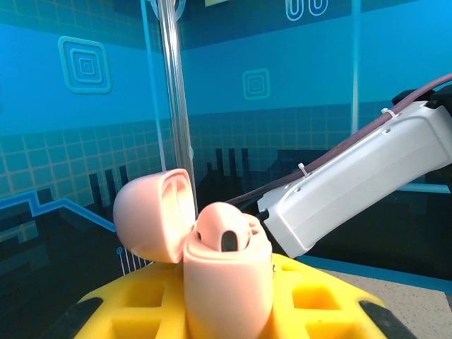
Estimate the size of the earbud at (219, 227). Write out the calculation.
True size: about 1.3 cm
Opposite edges: (196, 227), (249, 227)
Apparent size = 249 - 196 = 53 px
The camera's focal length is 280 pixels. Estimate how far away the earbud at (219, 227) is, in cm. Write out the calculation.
Distance from the camera = focal length * true size / apparent size = 280 * 1.3 / 53 = 6.9 cm
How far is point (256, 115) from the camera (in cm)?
75.9
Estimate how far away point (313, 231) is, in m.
0.249
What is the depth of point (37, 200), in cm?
52.9
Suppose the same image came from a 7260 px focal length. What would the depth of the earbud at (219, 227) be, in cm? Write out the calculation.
Distance from the camera = focal length * true size / apparent size = 7260 * 1.3 / 53 = 178.1 cm
